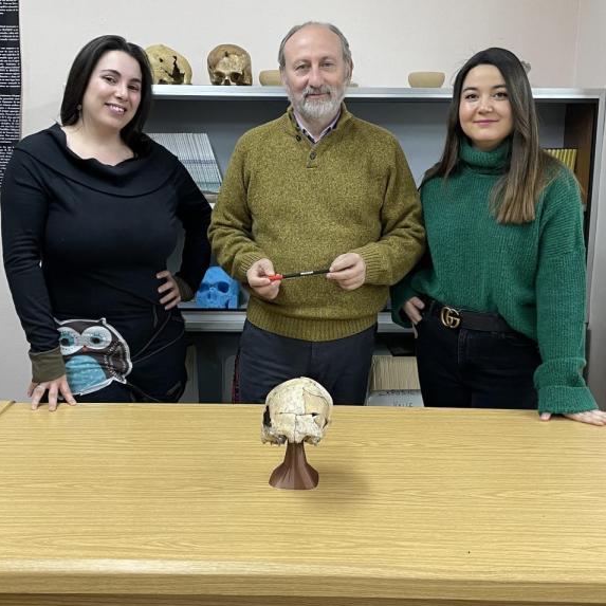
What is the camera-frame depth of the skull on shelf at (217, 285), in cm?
238.1
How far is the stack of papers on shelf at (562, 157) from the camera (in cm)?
239.8
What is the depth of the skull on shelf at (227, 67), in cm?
224.8
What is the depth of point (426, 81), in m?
2.268
